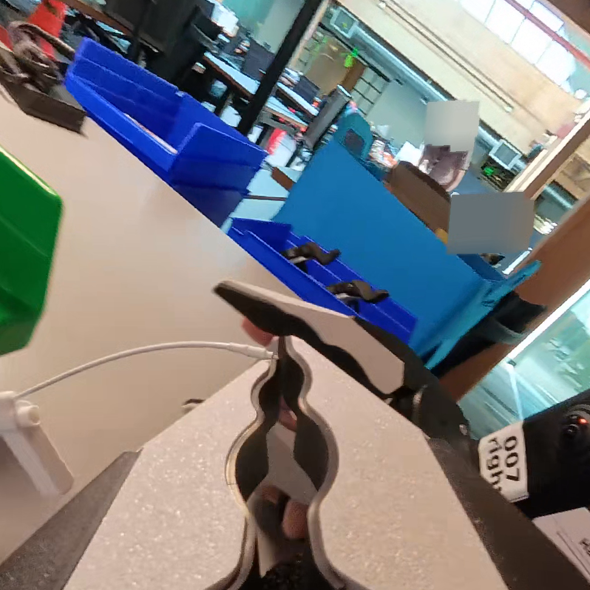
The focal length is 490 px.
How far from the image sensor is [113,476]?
0.272 feet

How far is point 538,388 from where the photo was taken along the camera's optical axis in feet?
16.20

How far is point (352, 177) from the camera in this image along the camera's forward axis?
900mm

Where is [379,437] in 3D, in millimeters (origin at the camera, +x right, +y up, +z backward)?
(17, -28, -93)

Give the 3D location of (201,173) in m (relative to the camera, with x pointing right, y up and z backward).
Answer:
(-0.148, 0.176, -0.818)

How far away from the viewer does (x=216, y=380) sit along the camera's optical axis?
37.6 centimetres

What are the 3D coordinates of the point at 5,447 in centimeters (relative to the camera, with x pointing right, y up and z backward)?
(-13.9, -7.3, -21.9)

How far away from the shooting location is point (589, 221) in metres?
1.52

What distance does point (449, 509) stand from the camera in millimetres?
76

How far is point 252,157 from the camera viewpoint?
0.94 metres

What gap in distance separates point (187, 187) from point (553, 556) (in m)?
0.79

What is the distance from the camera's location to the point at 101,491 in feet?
0.26

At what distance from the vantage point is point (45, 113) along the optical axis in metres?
0.60
